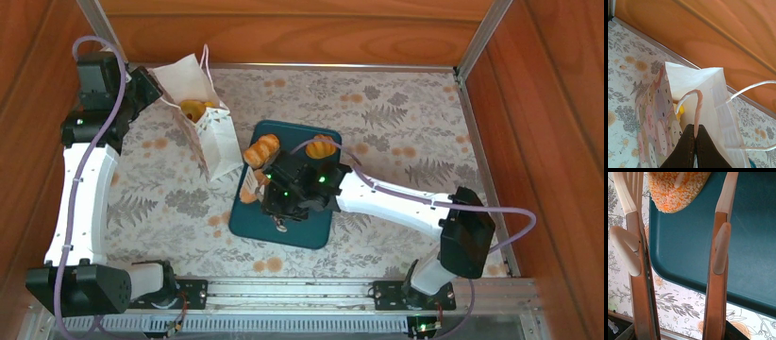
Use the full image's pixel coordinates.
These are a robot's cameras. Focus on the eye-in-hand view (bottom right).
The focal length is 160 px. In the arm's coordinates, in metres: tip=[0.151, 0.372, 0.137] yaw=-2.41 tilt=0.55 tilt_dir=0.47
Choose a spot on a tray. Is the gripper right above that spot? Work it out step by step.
Tray: pixel (764, 235)
Going straight down, the gripper lands at: (680, 328)
Error right in the image ~ 0.029 m
Error up in the image ~ 0.044 m
Image right, in the arm's axes = (cos(yaw), sin(yaw)) = (cos(-2.41), sin(-2.41)) = (-0.744, -0.668)
Image up, in the arm's axes = (-sin(yaw), cos(yaw)) = (0.668, -0.744)
Move = error right * image right + error up * image up = 0.029 * (-0.744, -0.668) + 0.044 * (0.668, -0.744) = (0.008, -0.052) m
Goal = tip + move = (0.151, 0.372) + (0.008, -0.052) = (0.159, 0.320) m
Distance to move = sqrt(0.008**2 + (-0.052)**2) = 0.053 m
Lined up (within 0.02 m)? 0.053 >= 0.02, so no
